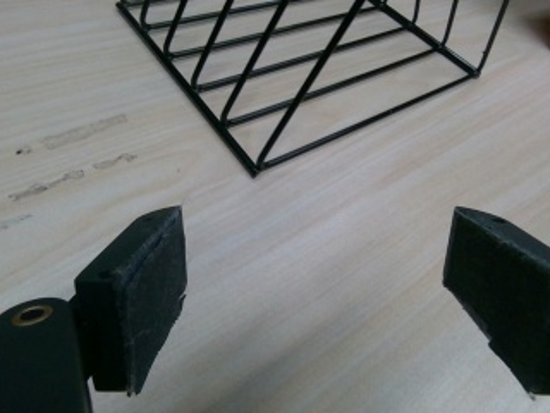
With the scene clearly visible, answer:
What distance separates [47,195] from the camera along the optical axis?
159mm

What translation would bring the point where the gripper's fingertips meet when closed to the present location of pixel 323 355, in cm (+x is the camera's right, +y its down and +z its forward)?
(0.6, 4.8, 2.5)

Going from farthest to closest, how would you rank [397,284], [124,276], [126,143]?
[126,143], [397,284], [124,276]

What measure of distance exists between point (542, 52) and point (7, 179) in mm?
379

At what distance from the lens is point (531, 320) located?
0.226 ft

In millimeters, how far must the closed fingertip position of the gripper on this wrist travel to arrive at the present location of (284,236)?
53

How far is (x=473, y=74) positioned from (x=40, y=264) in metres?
0.281

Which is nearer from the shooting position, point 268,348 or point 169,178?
point 268,348

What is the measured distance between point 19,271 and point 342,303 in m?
0.124

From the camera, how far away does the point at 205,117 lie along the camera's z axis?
0.199 metres

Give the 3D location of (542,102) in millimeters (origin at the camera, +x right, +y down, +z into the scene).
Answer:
(189, -74, 257)

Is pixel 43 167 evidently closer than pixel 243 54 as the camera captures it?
Yes

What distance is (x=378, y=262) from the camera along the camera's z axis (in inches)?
6.46

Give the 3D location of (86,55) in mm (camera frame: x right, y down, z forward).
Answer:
(-107, -86, 214)

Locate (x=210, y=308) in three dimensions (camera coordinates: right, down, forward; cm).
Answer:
(-2.4, 3.9, 14.2)

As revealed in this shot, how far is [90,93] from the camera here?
0.197m

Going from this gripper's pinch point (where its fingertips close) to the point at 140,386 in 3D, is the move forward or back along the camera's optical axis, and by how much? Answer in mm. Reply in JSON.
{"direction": "back", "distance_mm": 41}

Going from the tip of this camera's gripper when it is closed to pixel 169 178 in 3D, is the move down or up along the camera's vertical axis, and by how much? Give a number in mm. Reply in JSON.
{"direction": "up", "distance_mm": 21}

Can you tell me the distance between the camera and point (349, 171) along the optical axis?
193 millimetres

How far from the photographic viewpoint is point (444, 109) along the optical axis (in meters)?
0.235

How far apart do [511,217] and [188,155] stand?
0.168m

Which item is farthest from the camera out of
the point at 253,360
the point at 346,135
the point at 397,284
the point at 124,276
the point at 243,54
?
the point at 243,54

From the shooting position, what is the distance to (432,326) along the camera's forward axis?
150mm

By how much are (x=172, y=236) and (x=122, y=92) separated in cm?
14.6

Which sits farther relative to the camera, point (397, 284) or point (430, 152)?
point (430, 152)

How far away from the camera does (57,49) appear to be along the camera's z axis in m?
0.213

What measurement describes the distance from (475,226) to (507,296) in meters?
0.017
